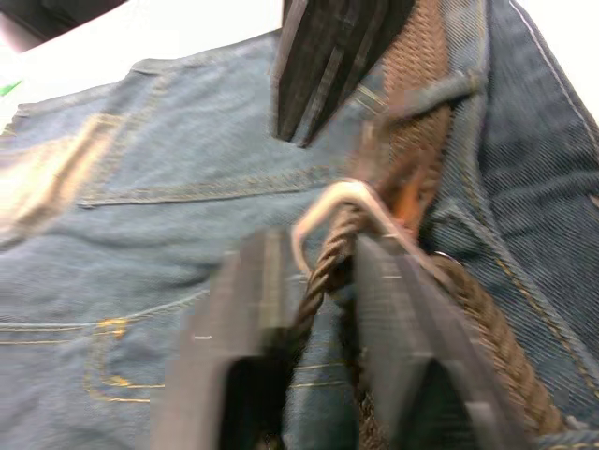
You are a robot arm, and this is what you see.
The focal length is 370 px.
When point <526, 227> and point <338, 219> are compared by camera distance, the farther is point <526, 227>.
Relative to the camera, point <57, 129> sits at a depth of 36.8cm.
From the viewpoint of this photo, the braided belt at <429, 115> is 15.8cm away.
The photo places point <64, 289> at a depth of 20.4cm.
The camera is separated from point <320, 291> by 9.5cm.
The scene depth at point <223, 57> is 31.6cm.
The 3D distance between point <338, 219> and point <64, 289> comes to 17.5cm.
